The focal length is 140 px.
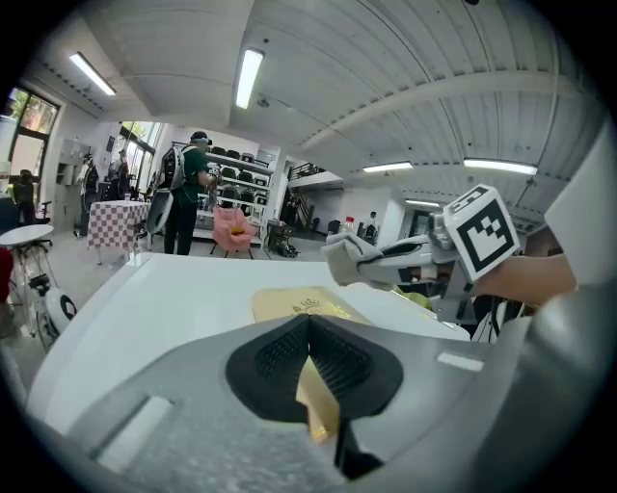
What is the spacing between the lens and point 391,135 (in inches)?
87.94

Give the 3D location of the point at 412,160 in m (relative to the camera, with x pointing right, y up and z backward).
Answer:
(2.513, 2.002, -2.781)

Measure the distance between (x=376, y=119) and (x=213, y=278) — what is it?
10.396ft

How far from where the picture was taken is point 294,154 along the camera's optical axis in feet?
12.858

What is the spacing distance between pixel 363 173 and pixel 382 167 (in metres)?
1.699

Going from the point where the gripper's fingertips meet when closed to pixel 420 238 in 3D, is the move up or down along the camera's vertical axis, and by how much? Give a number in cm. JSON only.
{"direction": "up", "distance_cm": 6.1}

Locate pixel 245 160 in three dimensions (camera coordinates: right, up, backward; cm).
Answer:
(-145.8, 194.3, -298.4)

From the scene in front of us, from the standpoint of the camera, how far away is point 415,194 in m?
4.586

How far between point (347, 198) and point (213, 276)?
6060 millimetres

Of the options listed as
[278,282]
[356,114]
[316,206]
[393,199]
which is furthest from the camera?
[316,206]

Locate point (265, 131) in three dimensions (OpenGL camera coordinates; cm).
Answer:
(-110.7, 294.5, -319.3)

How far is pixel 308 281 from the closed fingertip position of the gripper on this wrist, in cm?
36.2

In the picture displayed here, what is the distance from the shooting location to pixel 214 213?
89.50 inches

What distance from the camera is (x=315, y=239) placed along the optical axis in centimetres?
587.5

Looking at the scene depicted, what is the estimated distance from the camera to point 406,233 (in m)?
5.584

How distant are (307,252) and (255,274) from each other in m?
3.750

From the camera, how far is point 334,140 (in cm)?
303.3

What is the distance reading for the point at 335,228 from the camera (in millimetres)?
5981

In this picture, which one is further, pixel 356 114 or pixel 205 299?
pixel 356 114

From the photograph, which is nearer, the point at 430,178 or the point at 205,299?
the point at 205,299

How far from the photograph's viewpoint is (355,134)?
2593 millimetres

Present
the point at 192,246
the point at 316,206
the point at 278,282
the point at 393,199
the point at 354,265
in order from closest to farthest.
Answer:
the point at 354,265 < the point at 278,282 < the point at 192,246 < the point at 393,199 < the point at 316,206

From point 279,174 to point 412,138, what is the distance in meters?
3.251

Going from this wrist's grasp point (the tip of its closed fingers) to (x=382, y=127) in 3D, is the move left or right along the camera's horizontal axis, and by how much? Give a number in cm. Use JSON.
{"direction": "right", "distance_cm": 138.3}

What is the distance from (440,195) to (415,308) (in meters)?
5.779

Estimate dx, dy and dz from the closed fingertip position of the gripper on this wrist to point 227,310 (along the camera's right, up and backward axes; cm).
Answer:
(-16.5, -7.9, -13.8)

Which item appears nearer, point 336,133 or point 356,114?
point 356,114
